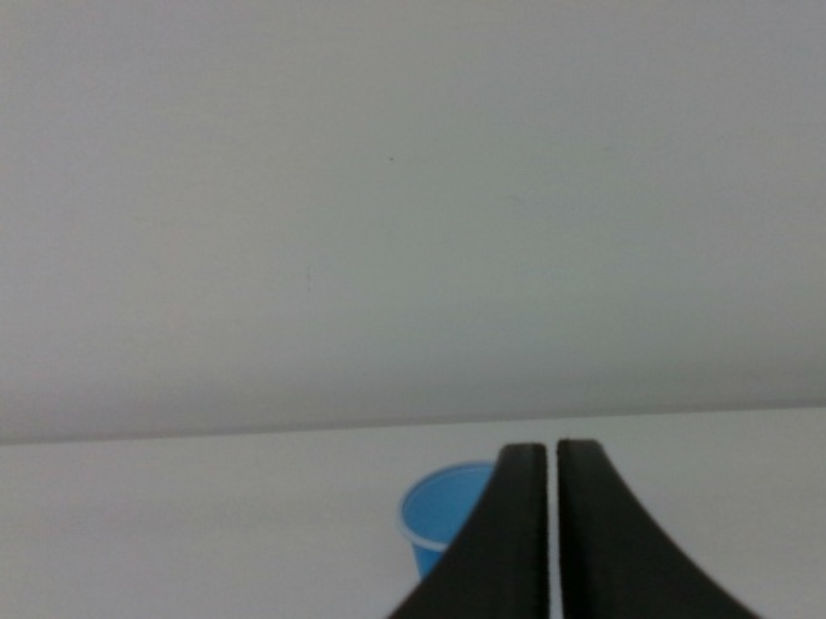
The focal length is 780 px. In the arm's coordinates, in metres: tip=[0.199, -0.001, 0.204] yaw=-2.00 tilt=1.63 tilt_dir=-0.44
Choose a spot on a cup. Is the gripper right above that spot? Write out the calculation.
Cup: pixel (439, 514)
Where the gripper would land: below the picture
Error right in the picture ≈ -0.060 m
Error up in the picture ≈ 0.245 m
Picture right, in the arm's axes = (cos(yaw), sin(yaw)) = (cos(-2.00), sin(-2.00)) = (-0.416, -0.909)
Picture up, in the arm's axes = (-sin(yaw), cos(yaw)) = (0.909, -0.416)
Move = error right × picture right + error up × picture up = -0.060 × (-0.416, -0.909) + 0.245 × (0.909, -0.416) = (0.248, -0.047) m
New position = tip + move = (0.199, -0.001) + (0.248, -0.047) = (0.447, -0.048) m
Distance to move = √(0.248² + (-0.047)²) = 0.252 m
Lined up (within 0.02 m)? 0.252 ≥ 0.02, so no
